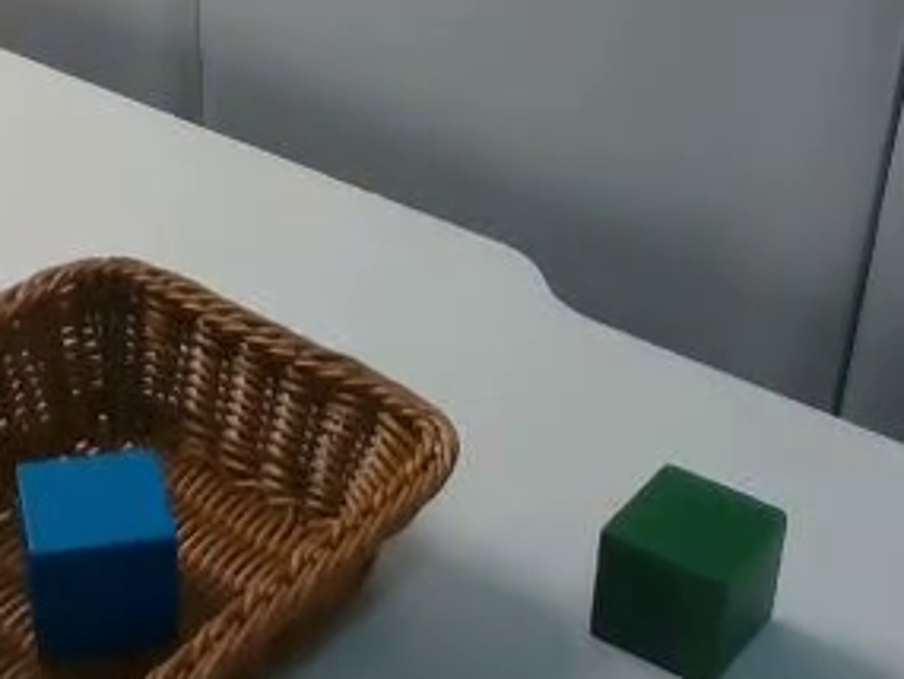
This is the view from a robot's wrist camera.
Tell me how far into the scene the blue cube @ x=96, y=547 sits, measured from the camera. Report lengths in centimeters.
65.4 centimeters

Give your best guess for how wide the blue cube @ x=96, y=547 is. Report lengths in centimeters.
5.1 centimeters

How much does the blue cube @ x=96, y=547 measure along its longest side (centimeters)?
7.1 centimeters

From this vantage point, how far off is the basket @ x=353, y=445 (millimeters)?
733 millimeters

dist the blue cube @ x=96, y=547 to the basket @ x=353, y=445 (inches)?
4.9 inches

